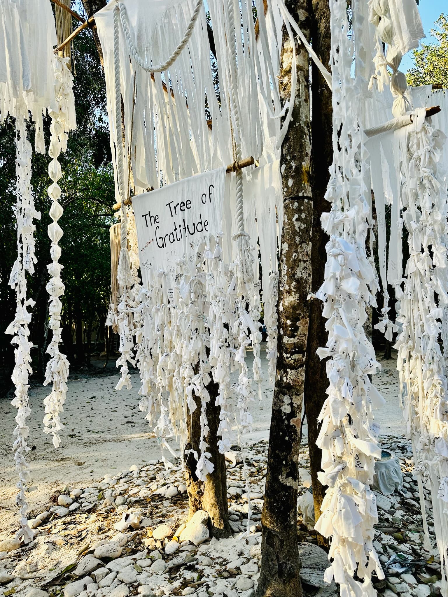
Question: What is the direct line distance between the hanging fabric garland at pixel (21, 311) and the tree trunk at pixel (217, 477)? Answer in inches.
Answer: 81.5 in.

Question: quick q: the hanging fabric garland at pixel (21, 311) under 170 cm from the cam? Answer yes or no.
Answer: No.

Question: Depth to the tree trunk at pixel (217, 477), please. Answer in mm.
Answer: 4492 mm.

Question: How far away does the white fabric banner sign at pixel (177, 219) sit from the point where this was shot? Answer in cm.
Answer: 352.4 cm.

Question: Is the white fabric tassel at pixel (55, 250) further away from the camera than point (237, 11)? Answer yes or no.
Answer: Yes.

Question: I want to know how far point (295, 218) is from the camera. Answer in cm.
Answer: 341.0 cm.

